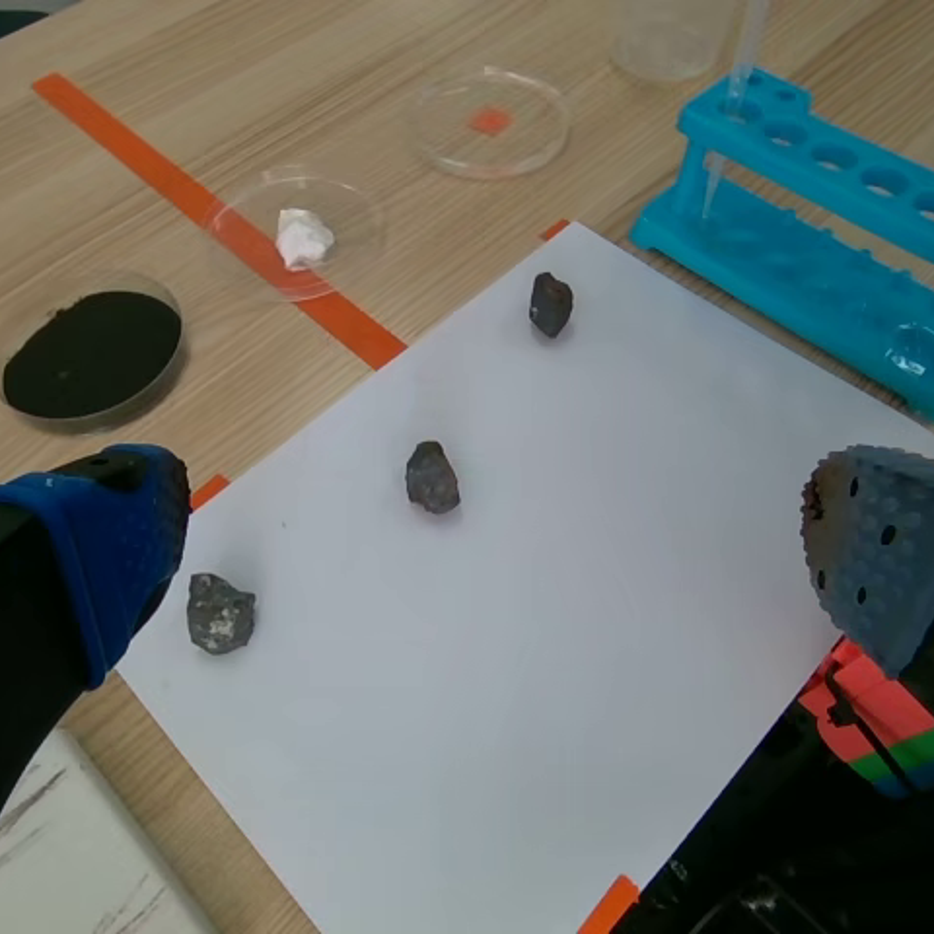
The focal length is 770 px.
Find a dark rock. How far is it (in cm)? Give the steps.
Position in the image: (220, 611)
Edge pixels: (218, 654), (223, 581)
Apparent size = sqrt((223 - 218)**2 + (654 - 581)**2) = 73 px
Actual size ~ 2.7 cm
Depth = focal length * actual size / apparent size = 770 * 2.7 / 73 = 28.5 cm
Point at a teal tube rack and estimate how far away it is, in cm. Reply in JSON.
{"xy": [909, 335], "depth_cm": 32.8}
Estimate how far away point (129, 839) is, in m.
0.234
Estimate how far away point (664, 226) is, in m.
0.366
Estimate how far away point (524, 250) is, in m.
0.384
